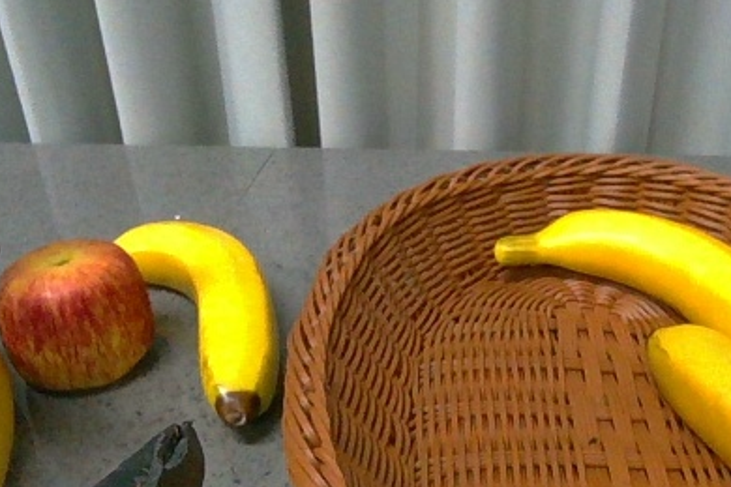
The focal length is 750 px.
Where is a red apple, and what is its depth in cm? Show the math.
Location: (72, 300)
Edges: (56, 242), (92, 387)
Size in pixels = sqrt((92 - 56)^2 + (387 - 242)^2) = 149 px
Actual size: about 7.2 cm
Distance = focal length * actual size / size in pixels = 750 * 7.2 / 149 = 36.2 cm
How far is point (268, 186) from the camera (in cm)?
56.7
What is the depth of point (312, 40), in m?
0.615
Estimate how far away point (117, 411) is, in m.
0.342
